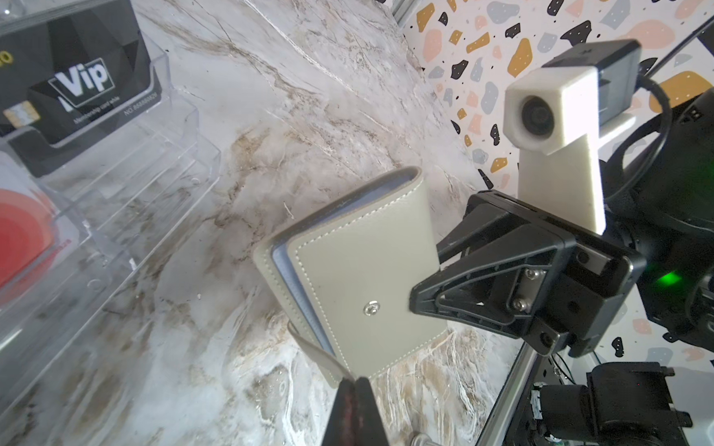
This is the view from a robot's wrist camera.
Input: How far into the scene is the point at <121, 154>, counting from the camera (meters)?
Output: Around 0.207 m.
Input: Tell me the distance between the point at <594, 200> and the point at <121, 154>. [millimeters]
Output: Around 308 mm.
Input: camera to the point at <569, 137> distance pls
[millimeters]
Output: Around 130 mm.
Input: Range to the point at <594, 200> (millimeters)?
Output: Around 142 mm.
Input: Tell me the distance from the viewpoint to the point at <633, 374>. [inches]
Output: Around 12.4 in.
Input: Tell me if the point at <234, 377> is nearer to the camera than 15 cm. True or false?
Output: False.
